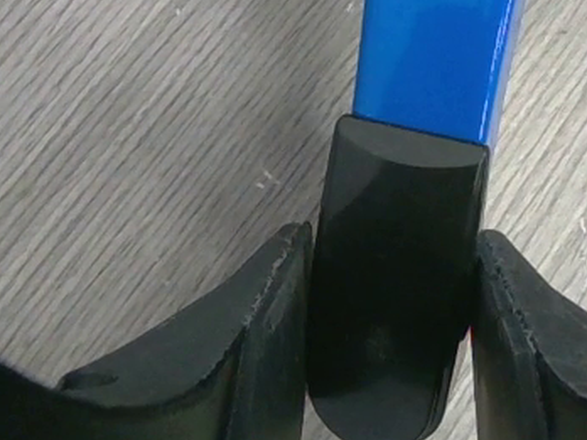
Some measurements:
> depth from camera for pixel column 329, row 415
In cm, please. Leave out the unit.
13.4
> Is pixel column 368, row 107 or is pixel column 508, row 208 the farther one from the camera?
pixel column 508, row 208
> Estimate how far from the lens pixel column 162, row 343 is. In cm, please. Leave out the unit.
9.0
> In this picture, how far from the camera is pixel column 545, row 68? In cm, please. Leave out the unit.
17.3
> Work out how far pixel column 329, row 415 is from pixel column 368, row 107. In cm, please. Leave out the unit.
5.6
